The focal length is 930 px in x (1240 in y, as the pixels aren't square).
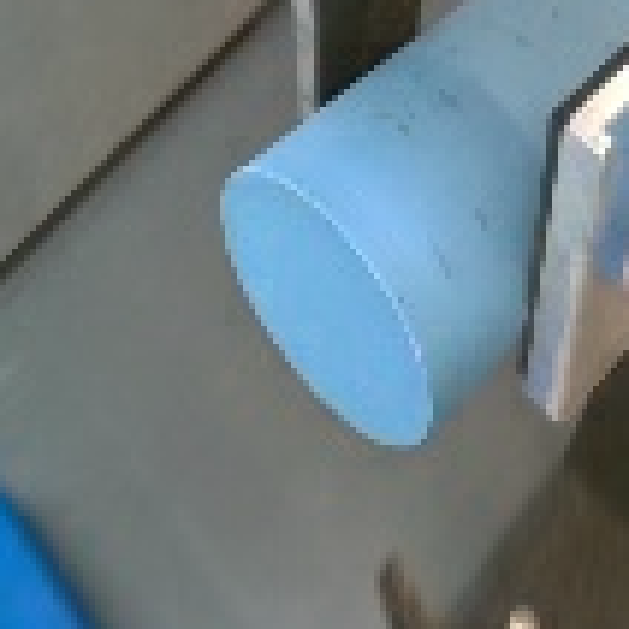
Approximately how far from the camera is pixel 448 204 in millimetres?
126

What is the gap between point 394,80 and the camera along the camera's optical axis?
13.9 cm

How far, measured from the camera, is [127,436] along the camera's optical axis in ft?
1.163

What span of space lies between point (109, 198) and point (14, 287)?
47mm

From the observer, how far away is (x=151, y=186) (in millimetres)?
401

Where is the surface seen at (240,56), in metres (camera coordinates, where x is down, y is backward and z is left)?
(-0.084, -0.421, 0.032)

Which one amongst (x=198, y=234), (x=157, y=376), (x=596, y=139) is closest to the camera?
(x=596, y=139)

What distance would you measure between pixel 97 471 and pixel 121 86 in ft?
0.410

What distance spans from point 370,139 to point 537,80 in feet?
0.090

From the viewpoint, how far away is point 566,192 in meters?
0.114

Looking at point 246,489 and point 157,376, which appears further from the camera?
point 157,376

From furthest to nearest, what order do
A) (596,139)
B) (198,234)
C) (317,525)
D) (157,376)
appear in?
(198,234), (157,376), (317,525), (596,139)

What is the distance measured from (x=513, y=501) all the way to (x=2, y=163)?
0.226 m

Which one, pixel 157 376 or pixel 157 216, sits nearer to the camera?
pixel 157 376

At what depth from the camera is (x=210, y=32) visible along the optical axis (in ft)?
1.355

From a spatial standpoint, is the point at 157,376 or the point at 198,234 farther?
the point at 198,234

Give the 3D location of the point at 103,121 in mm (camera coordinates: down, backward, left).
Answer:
(-59, -400, 86)

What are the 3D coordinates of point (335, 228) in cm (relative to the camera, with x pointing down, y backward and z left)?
(-0.8, -12.3, -0.3)

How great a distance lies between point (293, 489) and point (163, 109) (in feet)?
0.497

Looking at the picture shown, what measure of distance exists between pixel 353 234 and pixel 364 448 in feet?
0.712

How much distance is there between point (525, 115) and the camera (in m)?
0.134

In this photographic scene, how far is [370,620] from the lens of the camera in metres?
0.307

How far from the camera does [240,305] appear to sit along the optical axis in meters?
0.368
